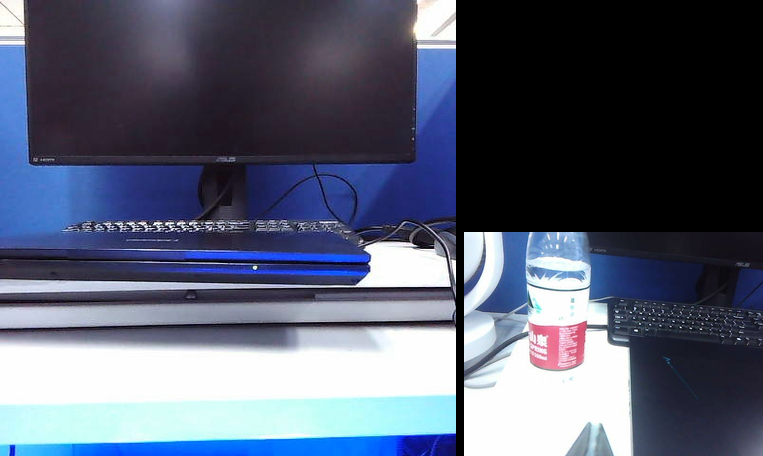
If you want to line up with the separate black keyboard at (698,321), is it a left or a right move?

right

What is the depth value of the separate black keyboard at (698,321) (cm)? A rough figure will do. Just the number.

48

